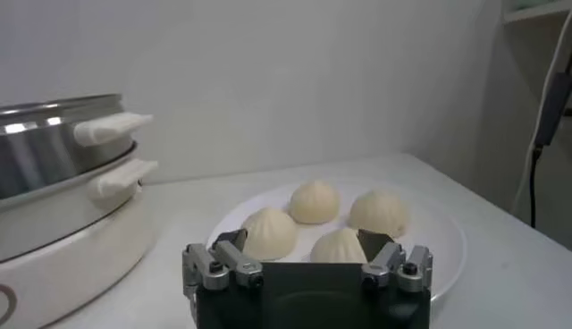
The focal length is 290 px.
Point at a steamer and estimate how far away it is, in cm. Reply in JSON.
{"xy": [62, 180], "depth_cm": 29.5}
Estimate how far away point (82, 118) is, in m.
0.311
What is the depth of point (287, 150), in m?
0.714
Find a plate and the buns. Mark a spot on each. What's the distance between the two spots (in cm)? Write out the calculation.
Plate: at (446, 241), depth ≈ 35.7 cm
Buns: at (315, 201), depth ≈ 43.1 cm
Gap in the image plane ≈ 16.0 cm
Depth gap = 43.1 - 35.7 = 7.4 cm
Total distance = √(gap in the image plane² + depth gap²) = √(16.0² + 7.4²) = 17.6 cm
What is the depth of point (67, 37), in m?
0.593
